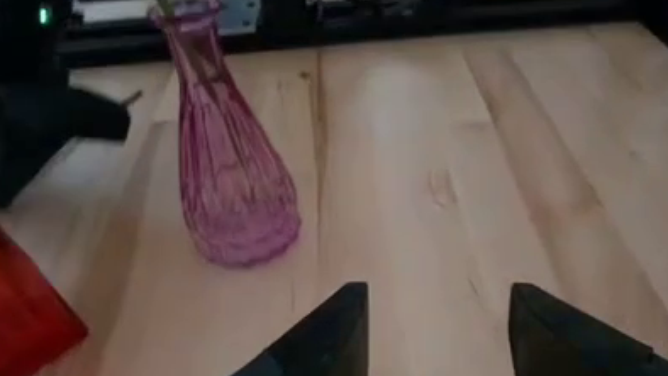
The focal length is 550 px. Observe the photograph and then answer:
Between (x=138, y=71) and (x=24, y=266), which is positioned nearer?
(x=24, y=266)

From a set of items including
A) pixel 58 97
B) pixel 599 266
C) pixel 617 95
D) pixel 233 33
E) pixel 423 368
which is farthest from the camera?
pixel 233 33

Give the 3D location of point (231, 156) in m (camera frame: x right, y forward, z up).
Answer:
(-0.054, 0.303, 0.016)

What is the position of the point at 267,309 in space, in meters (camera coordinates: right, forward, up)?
(-0.036, 0.306, -0.067)

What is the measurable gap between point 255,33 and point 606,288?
0.404 m

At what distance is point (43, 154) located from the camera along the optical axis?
0.385 m

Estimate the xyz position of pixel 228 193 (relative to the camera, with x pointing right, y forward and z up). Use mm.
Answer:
(-57, 308, -4)

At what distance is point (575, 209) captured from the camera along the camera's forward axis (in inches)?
13.35

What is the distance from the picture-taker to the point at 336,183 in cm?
38.7

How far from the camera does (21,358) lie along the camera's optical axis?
28.4 centimetres

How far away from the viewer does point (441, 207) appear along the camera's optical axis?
0.355 metres

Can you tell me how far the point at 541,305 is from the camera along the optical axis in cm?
9.0

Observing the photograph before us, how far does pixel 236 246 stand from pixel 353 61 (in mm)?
267

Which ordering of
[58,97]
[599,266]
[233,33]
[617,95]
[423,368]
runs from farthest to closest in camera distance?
[233,33] > [617,95] > [58,97] > [599,266] > [423,368]

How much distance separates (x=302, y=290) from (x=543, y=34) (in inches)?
15.09

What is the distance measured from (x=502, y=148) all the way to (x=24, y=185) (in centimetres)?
33.4

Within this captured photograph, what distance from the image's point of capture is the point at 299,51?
556mm

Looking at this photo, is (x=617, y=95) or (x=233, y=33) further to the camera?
(x=233, y=33)

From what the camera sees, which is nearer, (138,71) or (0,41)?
(0,41)

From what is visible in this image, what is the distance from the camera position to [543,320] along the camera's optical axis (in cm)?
8.4

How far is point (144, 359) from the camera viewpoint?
0.953ft

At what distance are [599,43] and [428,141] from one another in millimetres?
237

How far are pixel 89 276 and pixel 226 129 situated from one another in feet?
0.431
